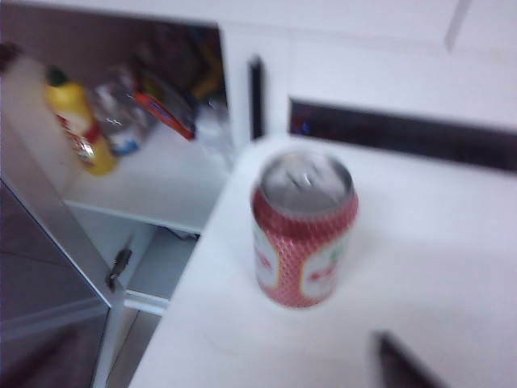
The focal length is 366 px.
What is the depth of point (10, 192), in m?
0.65
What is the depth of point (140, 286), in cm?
110.3
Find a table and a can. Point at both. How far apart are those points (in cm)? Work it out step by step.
Table: pixel (436, 275), depth ≈ 29.8 cm
Can: pixel (303, 230), depth ≈ 20.2 cm
Difference across the image ≈ 12.6 cm
Depth difference = 29.8 - 20.2 = 9.6 cm
Straight-line distance = sqrt(difference across the image^2 + depth difference^2) = sqrt(12.6^2 + 9.6^2) = 15.8 cm
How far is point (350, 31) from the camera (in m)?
0.31
